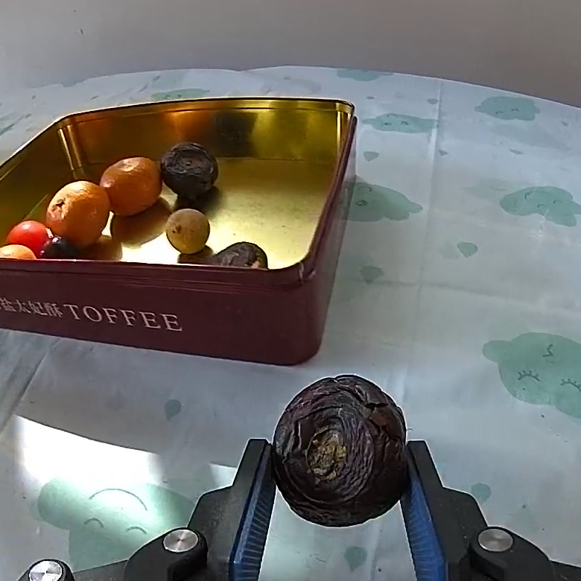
<question>Turn the image a quarter turn anticlockwise: which of the wrinkled dark fruit at x=340, y=468 or the wrinkly dark fruit at x=187, y=165 is then nearer the right-hand edge?</question>
<answer>the wrinkled dark fruit</answer>
<question>Suppose someone mistakenly exchanged the positions of the wrinkled dark fruit at x=340, y=468 and the wrinkly dark fruit at x=187, y=165. Would the wrinkly dark fruit at x=187, y=165 end up on the left or right of the wrinkled dark fruit at x=340, y=468 from this camera's view?</question>
<answer>right</answer>
<question>If the wrinkled dark fruit at x=340, y=468 and the wrinkly dark fruit at x=187, y=165 exchange spots in this image, where does the wrinkled dark fruit at x=340, y=468 sit relative to the wrinkly dark fruit at x=187, y=165, left or right?</question>
<answer>left</answer>
<question>Under the convention that brightness falls off with distance from the lens in a depth image, which object shows up more dimly, the wrinkly dark fruit at x=187, y=165 or the wrinkled dark fruit at x=340, y=468?</question>
<answer>the wrinkly dark fruit</answer>
<question>Rebuilding this photo as paper cutout layers, should the wrinkly dark fruit at x=187, y=165 be placed in front of the wrinkled dark fruit at x=340, y=468?</question>
<answer>no</answer>
